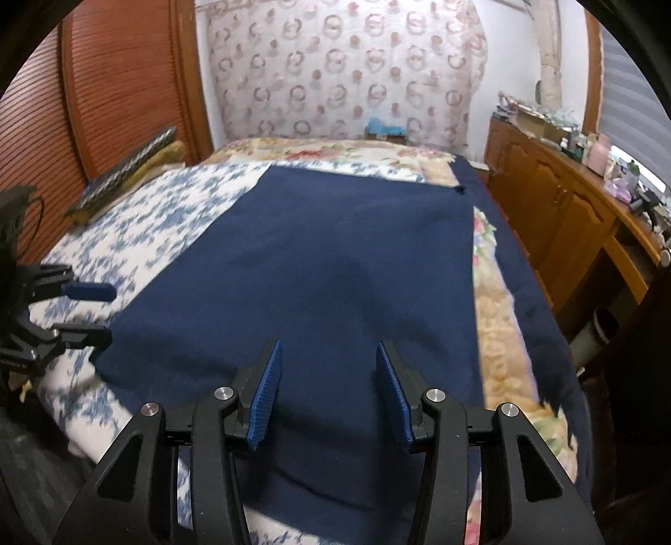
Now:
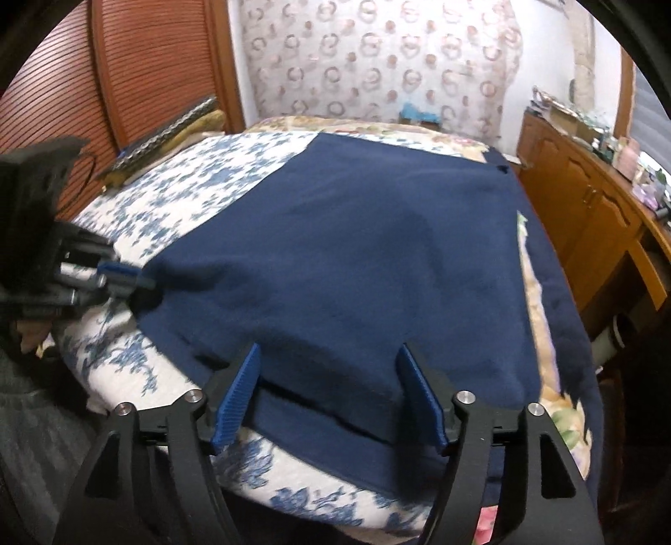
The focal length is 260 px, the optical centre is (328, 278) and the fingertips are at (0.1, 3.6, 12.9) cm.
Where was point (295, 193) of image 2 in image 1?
[244, 236]
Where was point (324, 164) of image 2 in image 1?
[273, 201]
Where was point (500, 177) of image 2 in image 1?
[456, 200]
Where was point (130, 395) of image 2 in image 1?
[102, 445]
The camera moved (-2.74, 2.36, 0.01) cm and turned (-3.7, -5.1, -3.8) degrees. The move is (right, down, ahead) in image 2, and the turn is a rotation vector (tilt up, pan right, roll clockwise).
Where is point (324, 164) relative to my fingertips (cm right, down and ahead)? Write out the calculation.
In image 1: (273, 201)
Lens distortion: too large to triangulate
Estimated depth ≈ 27.1 cm
Right of the camera ≈ -0.4 cm
Down from the camera ≈ -12.8 cm
Offset = (right, down, depth) − fingertips = (-0.4, -12.8, 27.1) − (0.1, 3.6, 12.9) = (-0.5, -16.4, 14.2) cm
Is that point where the fingertips would close? no
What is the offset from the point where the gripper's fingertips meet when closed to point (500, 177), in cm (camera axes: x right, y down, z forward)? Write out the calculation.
In image 1: (456, 200)
Lens distortion: too large to triangulate
Estimated depth ≈ 21.3 cm
Right of the camera ≈ 18.0 cm
Down from the camera ≈ -10.6 cm
Offset = (right, down, depth) − fingertips = (18.0, -10.6, 21.3) − (0.1, 3.6, 12.9) = (17.9, -14.2, 8.4) cm
Is that point where the fingertips would close? no
